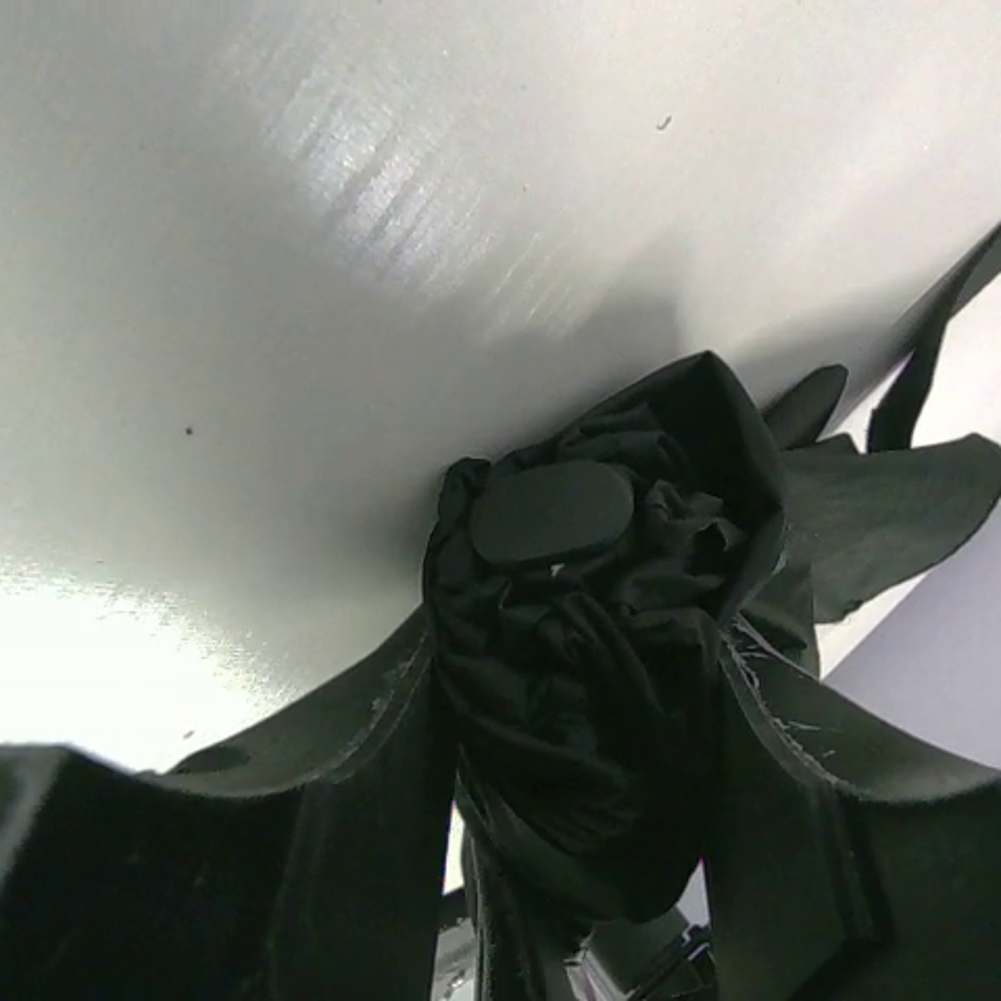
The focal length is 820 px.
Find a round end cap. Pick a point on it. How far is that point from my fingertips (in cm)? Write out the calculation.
Where the fingertips would meet: pixel (570, 594), depth ~ 14.9 cm
Round end cap: pixel (547, 511), depth ~ 12.2 cm
Ahead = object depth - fingertip depth = 12.2 - 14.9 = -2.7 cm
Right of the fingertips ~ -0.3 cm
Down from the fingertips ~ -1.6 cm
Total distance = sqrt(ahead**2 + right**2 + down**2) = sqrt((-2.7)**2 + (-0.3)**2 + (-1.6)**2) = 3.2 cm
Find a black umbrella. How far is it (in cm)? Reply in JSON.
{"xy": [603, 626], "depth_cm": 11.5}
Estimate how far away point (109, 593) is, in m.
0.100
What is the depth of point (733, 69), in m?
0.108
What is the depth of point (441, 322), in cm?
10.6
